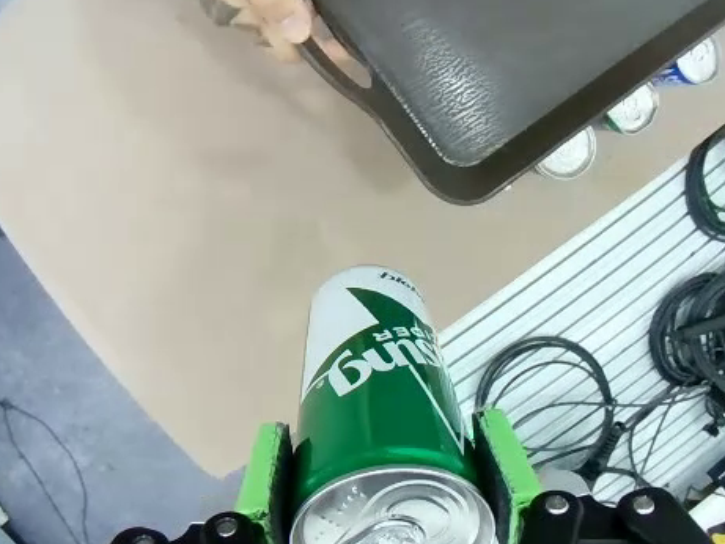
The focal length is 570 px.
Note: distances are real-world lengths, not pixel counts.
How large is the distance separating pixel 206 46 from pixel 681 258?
2.287 feet

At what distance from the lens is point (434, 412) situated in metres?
0.138

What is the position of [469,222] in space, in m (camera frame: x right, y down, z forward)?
(0.111, -0.052, 0.585)

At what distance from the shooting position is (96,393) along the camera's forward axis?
5.274ft

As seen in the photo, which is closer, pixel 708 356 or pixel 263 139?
pixel 263 139

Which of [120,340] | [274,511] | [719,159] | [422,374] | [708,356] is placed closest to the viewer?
[274,511]

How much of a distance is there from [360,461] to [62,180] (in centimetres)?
57.1

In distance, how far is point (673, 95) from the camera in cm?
55.0

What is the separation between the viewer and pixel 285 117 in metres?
0.552

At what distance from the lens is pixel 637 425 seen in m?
0.816

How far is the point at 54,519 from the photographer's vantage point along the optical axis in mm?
1737

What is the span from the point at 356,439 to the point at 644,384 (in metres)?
0.817

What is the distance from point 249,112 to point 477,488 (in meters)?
0.497

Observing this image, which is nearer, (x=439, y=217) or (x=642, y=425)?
(x=439, y=217)

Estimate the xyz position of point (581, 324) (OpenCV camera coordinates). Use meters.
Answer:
(0.313, 0.076, 0.776)

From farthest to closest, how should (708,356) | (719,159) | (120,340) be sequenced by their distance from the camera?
(708,356)
(719,159)
(120,340)

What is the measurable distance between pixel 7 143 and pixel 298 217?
1.154 feet

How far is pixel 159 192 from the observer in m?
0.570

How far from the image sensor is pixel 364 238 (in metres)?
0.588

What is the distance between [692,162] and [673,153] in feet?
0.581

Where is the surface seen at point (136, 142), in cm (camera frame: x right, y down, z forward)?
(-23.7, -13.5, 55.5)

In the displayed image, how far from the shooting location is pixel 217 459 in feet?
2.168

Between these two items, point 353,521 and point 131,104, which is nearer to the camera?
point 353,521
